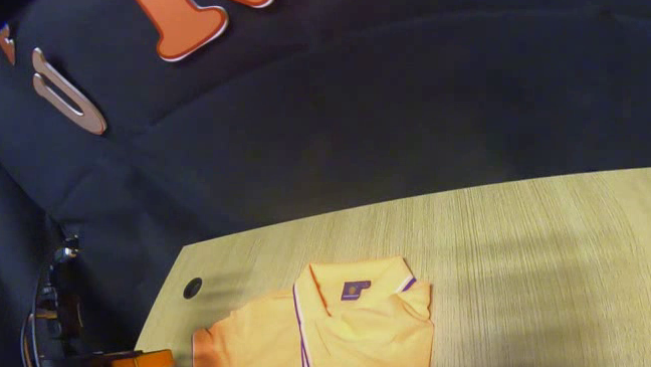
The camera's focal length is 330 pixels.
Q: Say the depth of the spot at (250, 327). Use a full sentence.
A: From where the picture was taken, the spot at (250, 327) is about 16.2 inches away.
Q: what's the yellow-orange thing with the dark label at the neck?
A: It's a collared shirt.
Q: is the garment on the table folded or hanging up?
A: It's folded and lying flat on the table.
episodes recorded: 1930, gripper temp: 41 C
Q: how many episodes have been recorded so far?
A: 1930 episodes
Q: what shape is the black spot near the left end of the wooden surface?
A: It's round, looking like a slight oval from this angle.
